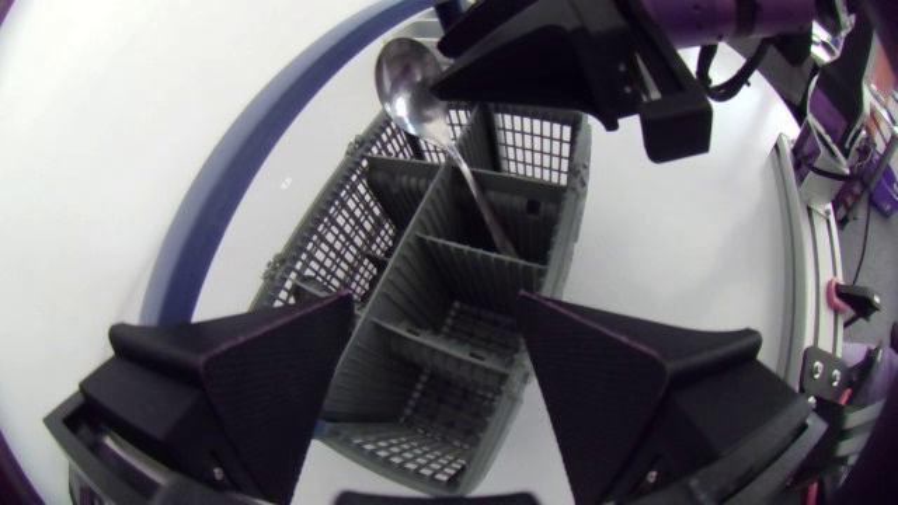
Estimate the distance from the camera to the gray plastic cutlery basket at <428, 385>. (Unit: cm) 22.0 cm
